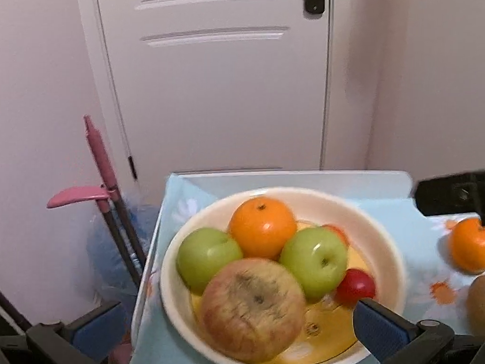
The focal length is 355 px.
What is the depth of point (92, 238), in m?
1.053
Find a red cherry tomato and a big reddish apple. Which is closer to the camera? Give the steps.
Red cherry tomato: at (357, 287), depth ≈ 26.8 cm
Big reddish apple: at (254, 309), depth ≈ 21.7 cm
Compare the depths: 21.7 < 26.8
Closer to the camera: big reddish apple
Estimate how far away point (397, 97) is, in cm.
100.1
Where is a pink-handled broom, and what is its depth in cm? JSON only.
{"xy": [98, 147], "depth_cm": 45.4}
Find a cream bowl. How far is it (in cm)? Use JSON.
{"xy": [385, 245], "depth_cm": 29.6}
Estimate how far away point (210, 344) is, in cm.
23.6
